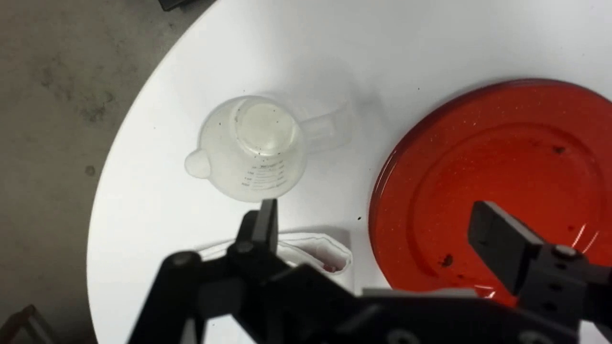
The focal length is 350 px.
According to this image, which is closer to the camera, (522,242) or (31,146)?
(522,242)

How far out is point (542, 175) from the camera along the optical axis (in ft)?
1.110

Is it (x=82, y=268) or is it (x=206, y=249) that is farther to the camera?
(x=82, y=268)

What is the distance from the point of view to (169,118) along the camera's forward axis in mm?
345

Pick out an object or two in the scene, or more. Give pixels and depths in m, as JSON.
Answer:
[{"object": "folded white cloth", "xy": [311, 241], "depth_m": 0.368}, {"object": "jar", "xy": [253, 148], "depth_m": 0.351}, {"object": "white round table", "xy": [148, 214], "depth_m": 0.380}, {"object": "red plate", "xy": [511, 181], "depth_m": 0.341}]

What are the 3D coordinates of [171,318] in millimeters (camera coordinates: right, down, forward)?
(-32, 35, 85)

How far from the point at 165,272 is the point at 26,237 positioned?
1.547m

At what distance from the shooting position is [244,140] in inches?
13.71

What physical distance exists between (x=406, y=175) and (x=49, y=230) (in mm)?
1409

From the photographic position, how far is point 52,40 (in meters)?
1.048

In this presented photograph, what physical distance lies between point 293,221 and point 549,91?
0.856 ft

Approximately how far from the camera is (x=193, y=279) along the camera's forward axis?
99mm

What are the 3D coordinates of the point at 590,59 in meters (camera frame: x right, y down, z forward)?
(0.254, -0.102, 0.314)

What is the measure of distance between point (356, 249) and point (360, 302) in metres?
0.303

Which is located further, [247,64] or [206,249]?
[206,249]

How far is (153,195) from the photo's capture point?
1.222 ft

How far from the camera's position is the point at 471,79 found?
0.323 metres

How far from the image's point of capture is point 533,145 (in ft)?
1.071
